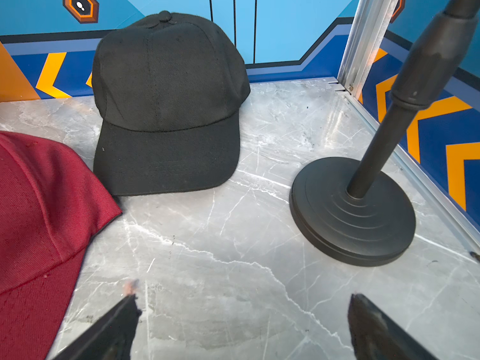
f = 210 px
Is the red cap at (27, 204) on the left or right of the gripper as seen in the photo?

left

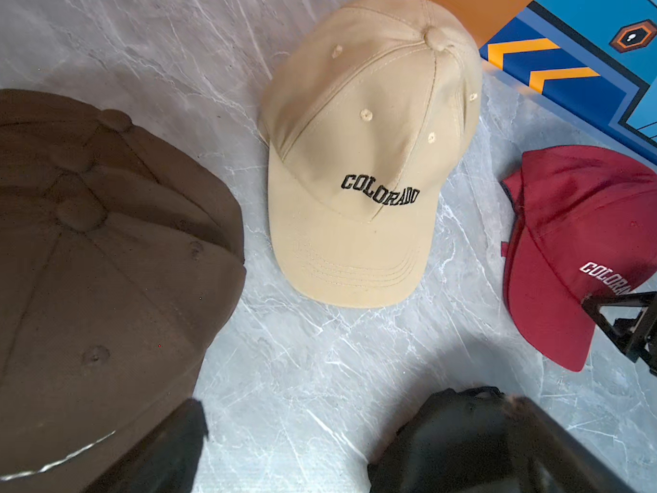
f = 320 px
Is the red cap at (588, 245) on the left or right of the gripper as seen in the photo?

right

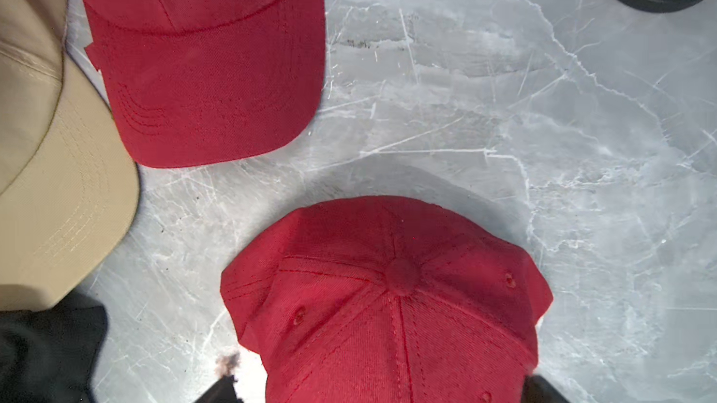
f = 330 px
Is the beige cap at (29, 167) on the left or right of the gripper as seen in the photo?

left

